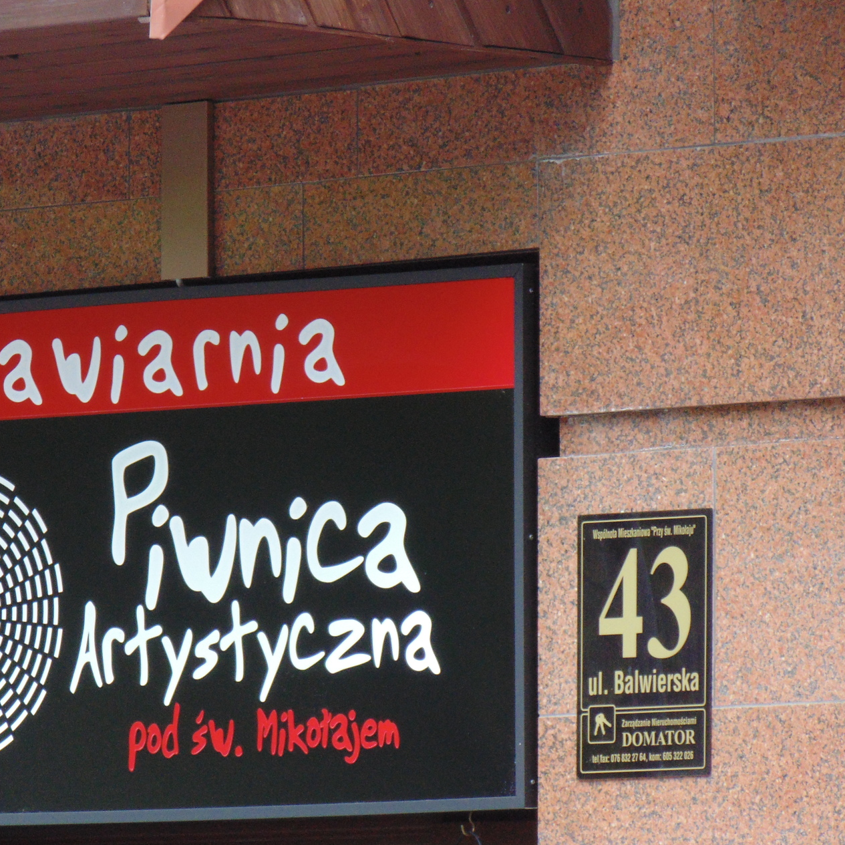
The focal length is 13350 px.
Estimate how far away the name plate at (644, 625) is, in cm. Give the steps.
Opposite edges: (646, 512), (643, 774)
True size ≈ 30.7 cm
Size in pixels = √((646 - 643)² + (774 - 512)²) = 262 px
Distance from the camera = focal length · true size / size in pixels = 13350 · 30.7 / 262 = 1564.3 cm
